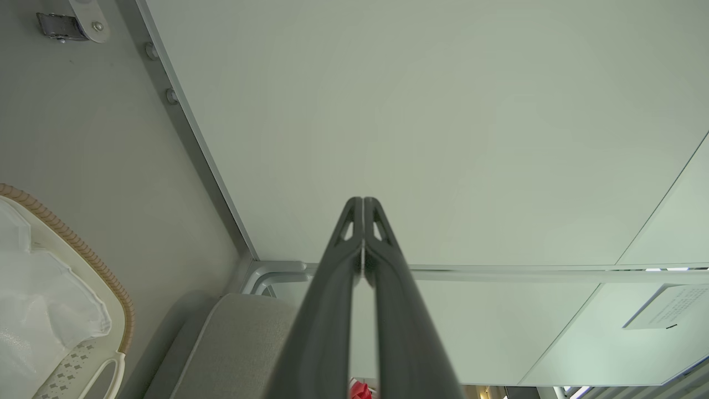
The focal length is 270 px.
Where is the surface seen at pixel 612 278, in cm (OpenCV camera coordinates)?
(74.6, 25.9, 75.0)

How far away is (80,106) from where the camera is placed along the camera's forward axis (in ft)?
1.41

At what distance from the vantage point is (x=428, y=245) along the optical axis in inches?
30.71

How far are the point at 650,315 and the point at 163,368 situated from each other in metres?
1.43

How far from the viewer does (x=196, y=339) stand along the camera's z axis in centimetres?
57.2

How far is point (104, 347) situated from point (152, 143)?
1.331 ft

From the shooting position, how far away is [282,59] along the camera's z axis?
51.2 centimetres

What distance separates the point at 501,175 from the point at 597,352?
40.18 inches

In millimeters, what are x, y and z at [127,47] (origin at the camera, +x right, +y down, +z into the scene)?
(-455, -284, 516)

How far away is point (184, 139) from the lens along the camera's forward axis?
68.0 cm

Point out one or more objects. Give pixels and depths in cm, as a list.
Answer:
- pale wall panel [443, 122]: 55.8 cm

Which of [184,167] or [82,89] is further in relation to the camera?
[184,167]

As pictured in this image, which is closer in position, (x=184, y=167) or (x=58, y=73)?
(x=58, y=73)

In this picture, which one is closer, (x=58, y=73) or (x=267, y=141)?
(x=58, y=73)

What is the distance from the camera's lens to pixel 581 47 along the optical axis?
0.45m

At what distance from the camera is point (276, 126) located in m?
0.60

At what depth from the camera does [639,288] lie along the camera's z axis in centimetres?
77.8

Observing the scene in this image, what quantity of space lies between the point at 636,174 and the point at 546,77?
33.9cm
